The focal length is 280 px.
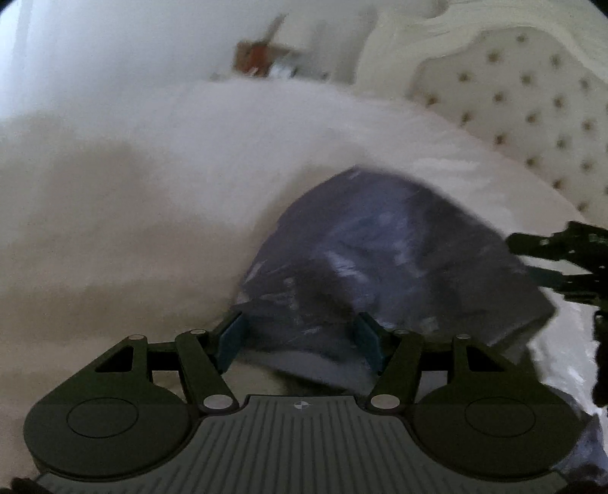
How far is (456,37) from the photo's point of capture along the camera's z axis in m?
0.715

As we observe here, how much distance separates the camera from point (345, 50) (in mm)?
1059

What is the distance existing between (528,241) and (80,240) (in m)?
0.318

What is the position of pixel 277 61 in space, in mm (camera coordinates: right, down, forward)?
(-130, -901, 1074)

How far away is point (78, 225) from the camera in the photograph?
14.2cm

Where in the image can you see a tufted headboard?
(531, 105)

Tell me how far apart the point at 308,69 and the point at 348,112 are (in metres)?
0.889

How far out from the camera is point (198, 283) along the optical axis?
0.149 metres

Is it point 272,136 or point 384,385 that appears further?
point 272,136

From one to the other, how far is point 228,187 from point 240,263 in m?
0.085

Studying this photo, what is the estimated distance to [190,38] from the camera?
85.0 centimetres

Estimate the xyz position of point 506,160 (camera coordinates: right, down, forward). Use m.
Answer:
(0.664, -0.320, 0.727)

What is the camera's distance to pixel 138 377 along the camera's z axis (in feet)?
0.219

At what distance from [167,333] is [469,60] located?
1.187 metres

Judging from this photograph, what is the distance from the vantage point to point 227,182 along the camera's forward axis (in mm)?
226

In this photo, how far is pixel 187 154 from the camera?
0.240 metres

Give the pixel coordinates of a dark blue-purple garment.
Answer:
(380, 251)

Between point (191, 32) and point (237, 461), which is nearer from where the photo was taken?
point (237, 461)

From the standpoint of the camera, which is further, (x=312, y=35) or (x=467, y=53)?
(x=312, y=35)
